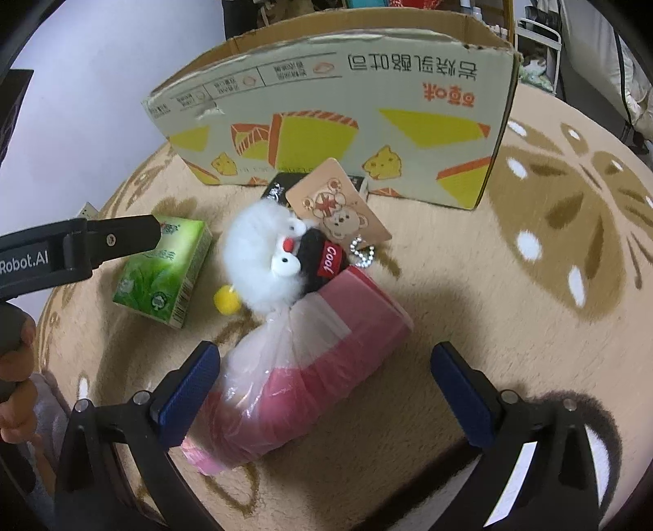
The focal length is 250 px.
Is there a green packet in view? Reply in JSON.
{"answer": "yes"}
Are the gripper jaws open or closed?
The gripper jaws are open.
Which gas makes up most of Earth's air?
Nitrogen makes up most of Earth's air.
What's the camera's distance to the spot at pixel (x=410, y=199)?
159 millimetres.
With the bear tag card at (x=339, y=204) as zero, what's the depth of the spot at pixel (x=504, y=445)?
-78 millimetres.
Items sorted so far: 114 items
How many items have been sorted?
114 items have been sorted so far.
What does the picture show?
Black gripper jaws are over a round, tan patterned surface holding a cardboard box, a green packet, a fluffy white plush charm and a pink and white wrapped bundle.
